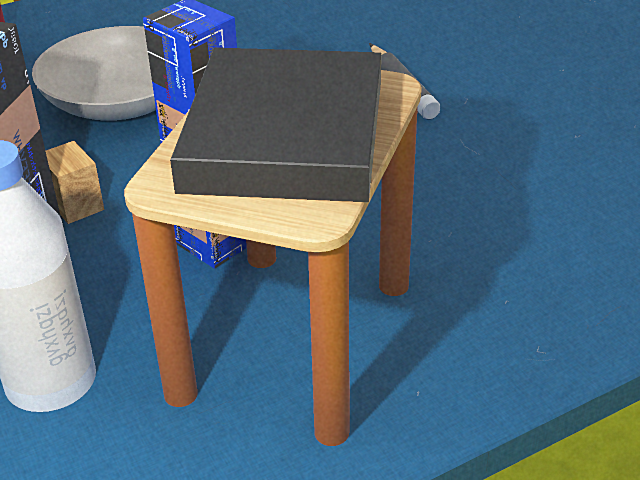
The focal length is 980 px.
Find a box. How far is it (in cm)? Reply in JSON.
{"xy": [281, 126], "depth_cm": 51.4}
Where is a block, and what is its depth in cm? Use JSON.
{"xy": [74, 182], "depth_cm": 73.4}
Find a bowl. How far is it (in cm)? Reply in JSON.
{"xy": [98, 74], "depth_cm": 91.7}
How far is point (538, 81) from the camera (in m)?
0.904
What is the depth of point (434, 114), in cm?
85.4
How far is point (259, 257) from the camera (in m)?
0.699
